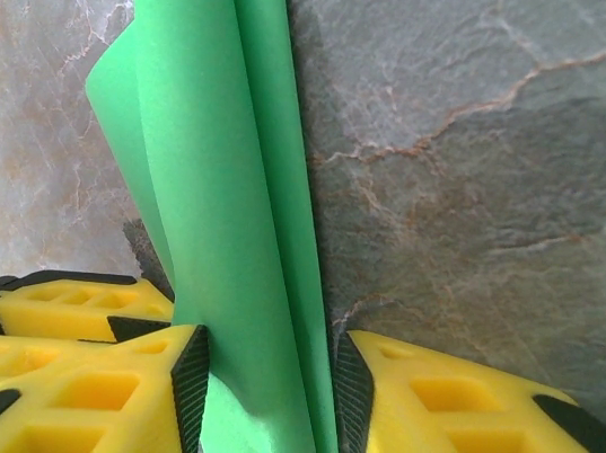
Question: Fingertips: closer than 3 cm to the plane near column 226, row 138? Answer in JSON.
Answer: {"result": false}

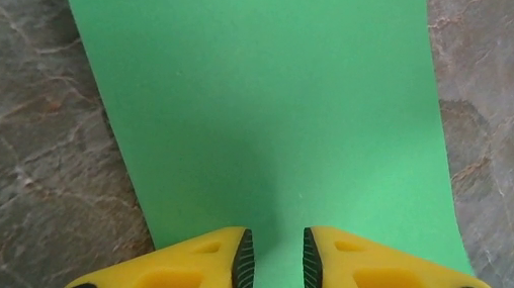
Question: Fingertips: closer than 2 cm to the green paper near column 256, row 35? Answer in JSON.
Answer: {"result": false}

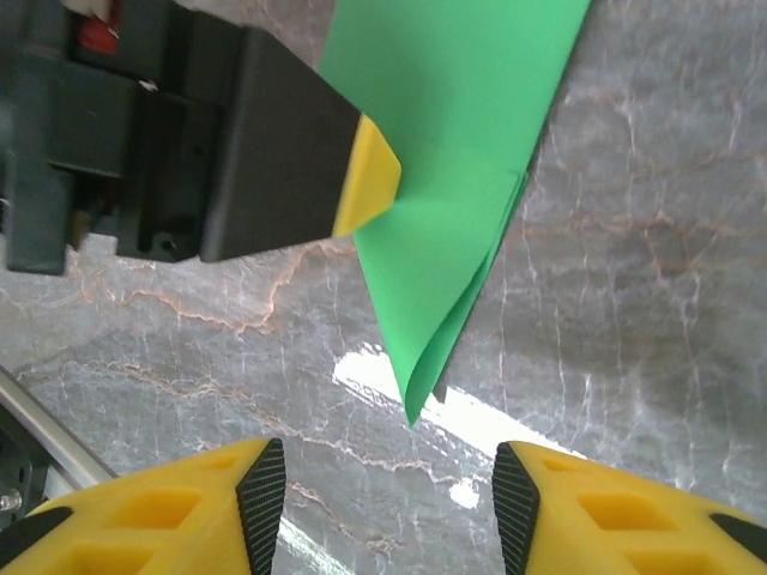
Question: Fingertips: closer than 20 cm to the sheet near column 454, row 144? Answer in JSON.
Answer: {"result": true}

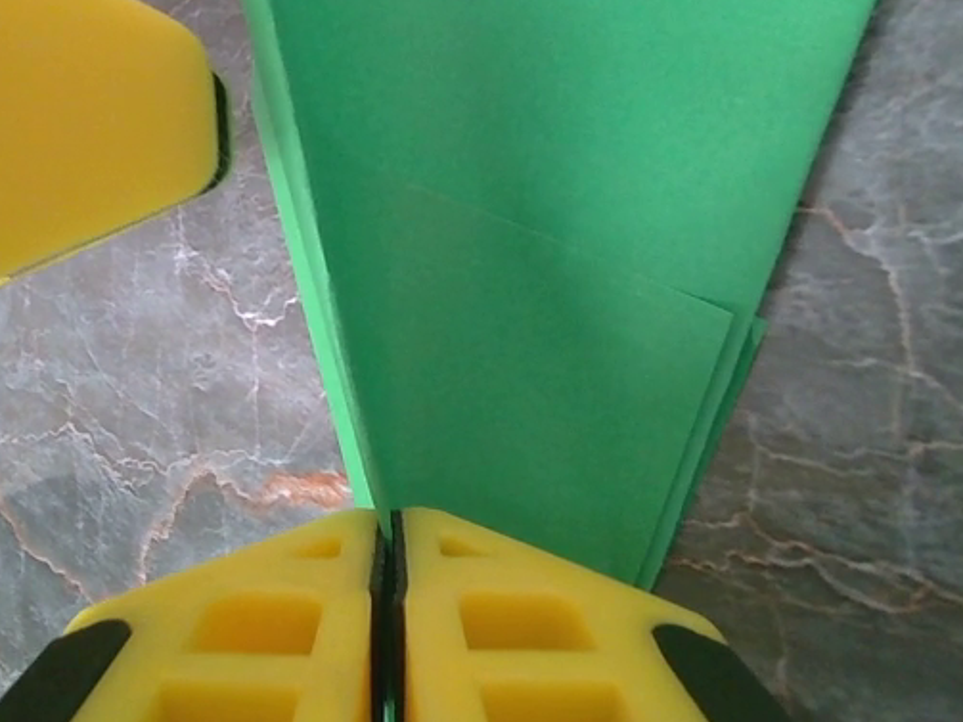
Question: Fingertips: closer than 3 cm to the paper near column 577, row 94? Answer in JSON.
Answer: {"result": false}

